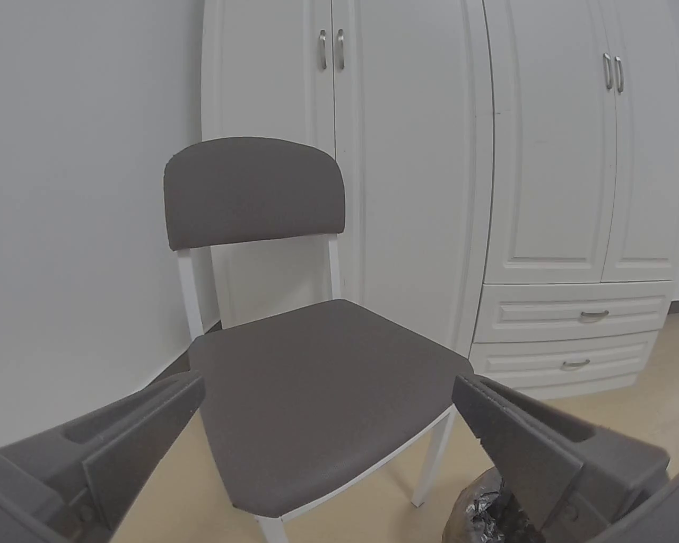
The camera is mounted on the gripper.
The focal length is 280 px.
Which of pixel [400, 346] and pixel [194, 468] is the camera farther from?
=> Pixel [194, 468].
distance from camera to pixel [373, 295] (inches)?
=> 30.0in.
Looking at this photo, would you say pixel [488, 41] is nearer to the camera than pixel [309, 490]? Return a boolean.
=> False
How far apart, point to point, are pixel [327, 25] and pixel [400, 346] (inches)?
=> 30.2in.
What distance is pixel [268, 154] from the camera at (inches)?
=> 19.8in.
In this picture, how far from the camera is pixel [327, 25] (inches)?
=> 21.1in.
